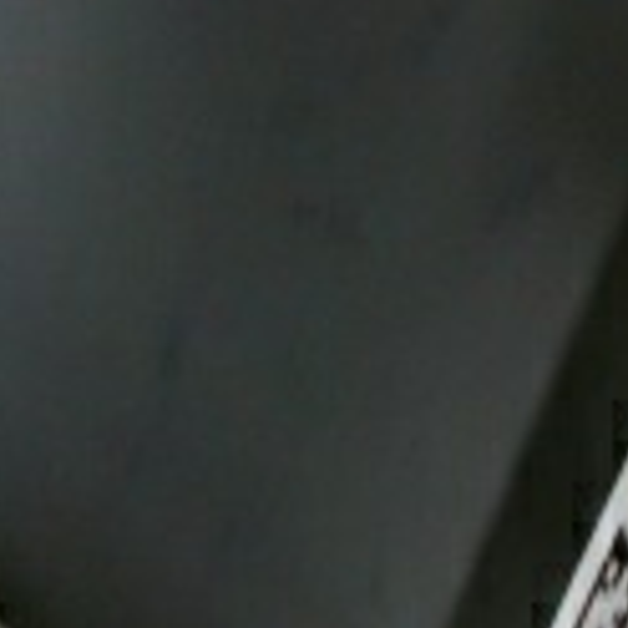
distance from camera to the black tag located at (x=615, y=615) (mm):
178
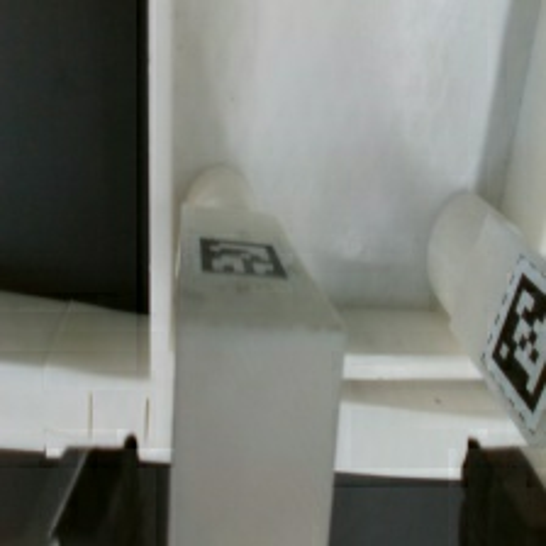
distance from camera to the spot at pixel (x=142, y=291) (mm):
167
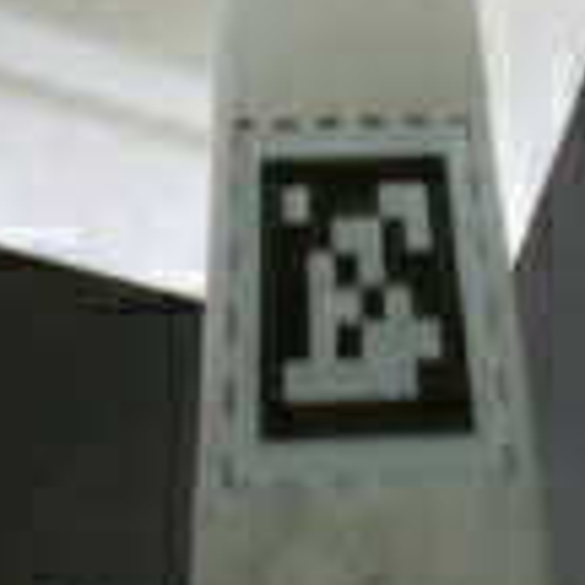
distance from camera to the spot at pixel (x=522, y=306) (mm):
204
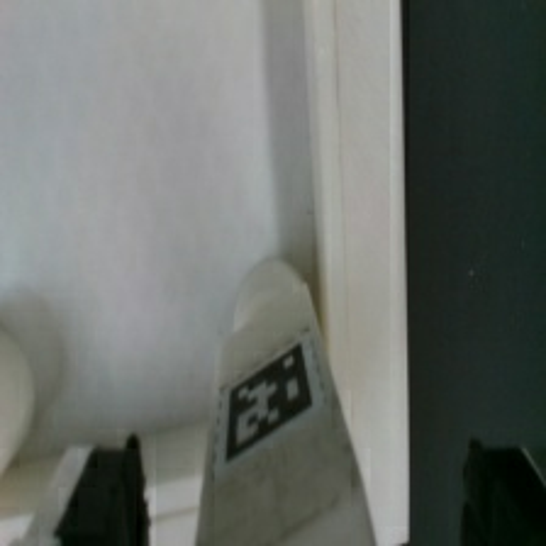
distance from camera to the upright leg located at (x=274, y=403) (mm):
91
